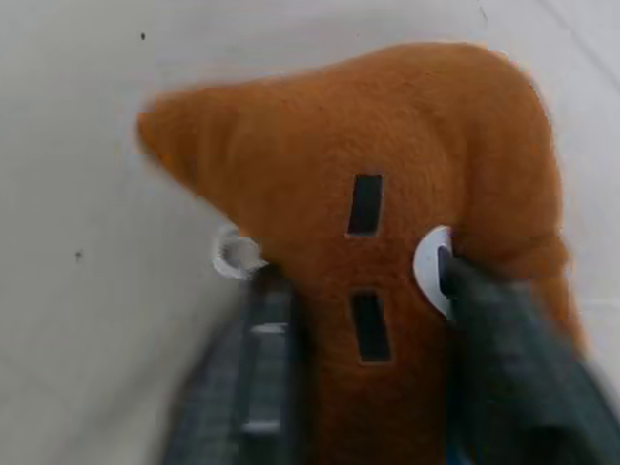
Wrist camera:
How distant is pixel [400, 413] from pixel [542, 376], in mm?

around 25 millimeters

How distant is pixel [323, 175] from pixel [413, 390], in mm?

around 37 millimeters

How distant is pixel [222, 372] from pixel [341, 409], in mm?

around 25 millimeters

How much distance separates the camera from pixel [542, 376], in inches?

around 2.5 inches

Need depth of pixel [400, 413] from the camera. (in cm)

around 8.1 centimeters

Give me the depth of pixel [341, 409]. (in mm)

around 82 millimeters

